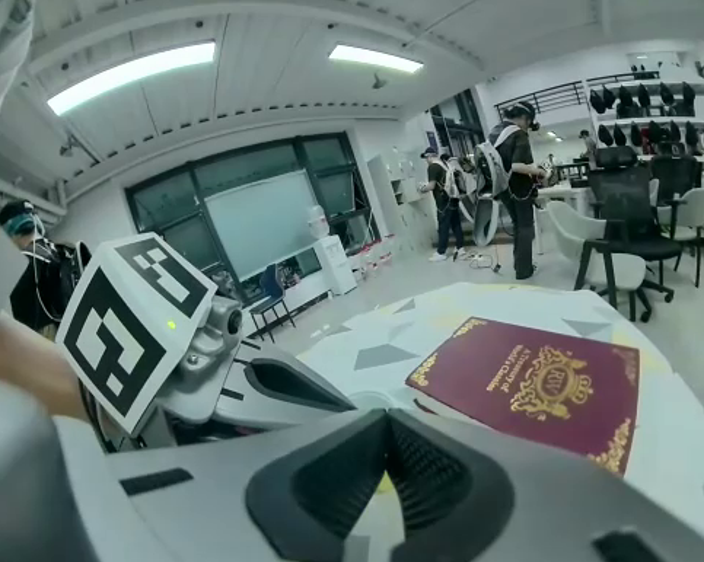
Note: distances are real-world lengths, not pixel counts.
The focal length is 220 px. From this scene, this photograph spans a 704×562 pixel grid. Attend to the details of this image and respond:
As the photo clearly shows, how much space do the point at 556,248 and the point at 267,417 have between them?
319.9 cm

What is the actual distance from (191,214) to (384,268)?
294.5 cm

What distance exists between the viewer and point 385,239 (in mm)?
3697

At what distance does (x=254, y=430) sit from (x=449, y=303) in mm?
434

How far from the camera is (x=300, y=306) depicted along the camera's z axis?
3.26 meters

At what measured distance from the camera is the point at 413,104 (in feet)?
11.41

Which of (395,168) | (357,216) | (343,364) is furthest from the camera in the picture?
(357,216)

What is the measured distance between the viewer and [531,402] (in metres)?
0.14

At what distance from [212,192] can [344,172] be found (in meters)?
2.21

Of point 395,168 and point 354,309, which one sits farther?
point 395,168

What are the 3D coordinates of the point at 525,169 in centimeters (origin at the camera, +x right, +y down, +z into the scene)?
(137.3, -96.8, 138.5)

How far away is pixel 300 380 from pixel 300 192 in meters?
3.79

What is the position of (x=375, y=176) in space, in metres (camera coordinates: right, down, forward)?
(0.361, -1.793, 3.620)

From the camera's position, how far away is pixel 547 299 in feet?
1.02

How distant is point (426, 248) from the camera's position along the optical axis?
3862mm

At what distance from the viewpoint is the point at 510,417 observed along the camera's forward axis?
0.14 metres

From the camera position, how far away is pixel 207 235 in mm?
2858

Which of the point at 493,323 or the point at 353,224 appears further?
the point at 353,224

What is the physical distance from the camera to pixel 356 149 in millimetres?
3648

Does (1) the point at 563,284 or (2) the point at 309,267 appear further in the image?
(2) the point at 309,267

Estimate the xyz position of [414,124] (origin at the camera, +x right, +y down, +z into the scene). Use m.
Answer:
(1.216, -3.392, 4.112)

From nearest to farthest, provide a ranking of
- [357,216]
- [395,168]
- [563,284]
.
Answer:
[563,284]
[395,168]
[357,216]

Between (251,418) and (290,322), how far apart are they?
3.02m
